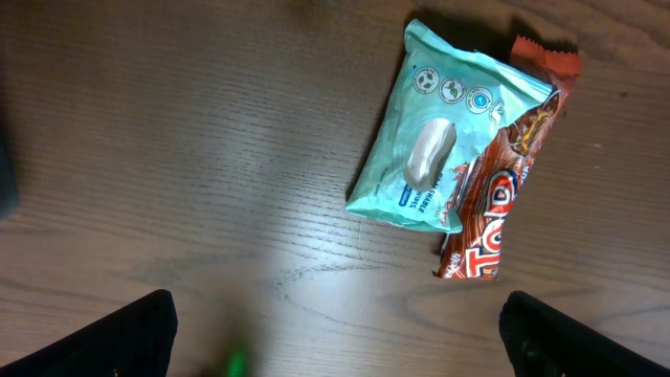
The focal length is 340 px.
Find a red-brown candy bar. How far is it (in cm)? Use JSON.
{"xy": [498, 171], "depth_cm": 21.3}
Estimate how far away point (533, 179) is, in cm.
24.6
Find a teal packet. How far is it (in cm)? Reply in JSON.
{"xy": [462, 94], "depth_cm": 17.9}
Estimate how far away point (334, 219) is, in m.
0.258
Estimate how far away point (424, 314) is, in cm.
31.0
